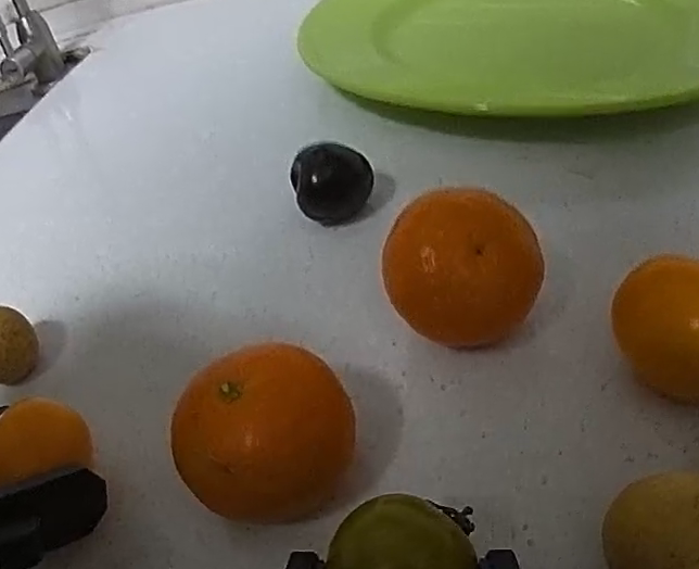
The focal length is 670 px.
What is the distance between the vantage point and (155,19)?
0.461 metres

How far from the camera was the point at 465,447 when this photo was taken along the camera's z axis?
6.02 inches

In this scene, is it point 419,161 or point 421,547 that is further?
point 419,161

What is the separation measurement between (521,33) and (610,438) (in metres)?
0.223

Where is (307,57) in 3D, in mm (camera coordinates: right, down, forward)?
(-19, -102, 286)

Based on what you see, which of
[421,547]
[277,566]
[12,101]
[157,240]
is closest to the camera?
[421,547]

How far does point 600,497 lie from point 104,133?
0.294 metres

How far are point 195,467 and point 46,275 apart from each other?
0.484ft

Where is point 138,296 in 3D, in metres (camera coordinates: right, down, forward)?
(-0.072, 0.003, 0.221)

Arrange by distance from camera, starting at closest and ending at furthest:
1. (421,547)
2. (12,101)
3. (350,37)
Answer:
(421,547) → (350,37) → (12,101)

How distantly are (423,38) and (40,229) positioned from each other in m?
0.198

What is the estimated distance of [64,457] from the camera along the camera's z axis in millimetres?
151

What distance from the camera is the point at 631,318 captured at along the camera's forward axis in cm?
14.5

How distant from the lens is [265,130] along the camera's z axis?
0.283 m

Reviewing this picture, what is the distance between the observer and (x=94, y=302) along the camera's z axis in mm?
224

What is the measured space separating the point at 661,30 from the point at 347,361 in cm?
23.0

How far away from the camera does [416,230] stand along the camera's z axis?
162 mm

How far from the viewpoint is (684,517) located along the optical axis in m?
0.105

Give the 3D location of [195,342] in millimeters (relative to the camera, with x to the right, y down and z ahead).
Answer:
(-46, 17, 198)

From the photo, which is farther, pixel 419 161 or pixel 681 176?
pixel 419 161

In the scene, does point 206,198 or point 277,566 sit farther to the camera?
point 206,198

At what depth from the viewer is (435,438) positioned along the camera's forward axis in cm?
15.6

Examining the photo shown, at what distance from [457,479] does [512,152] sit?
0.437 ft
